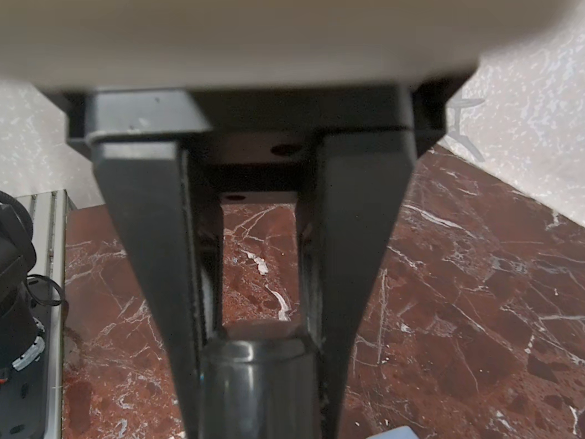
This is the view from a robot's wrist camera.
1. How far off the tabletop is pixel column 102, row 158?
27.6 cm
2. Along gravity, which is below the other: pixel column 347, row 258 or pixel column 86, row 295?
pixel column 86, row 295
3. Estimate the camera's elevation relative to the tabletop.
31.1 cm
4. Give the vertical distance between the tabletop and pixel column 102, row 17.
30.5 cm
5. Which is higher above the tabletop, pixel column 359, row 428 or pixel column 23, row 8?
pixel column 23, row 8
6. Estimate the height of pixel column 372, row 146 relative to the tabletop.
27.8 cm
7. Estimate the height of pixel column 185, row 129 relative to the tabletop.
28.1 cm
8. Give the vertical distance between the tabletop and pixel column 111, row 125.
28.1 cm
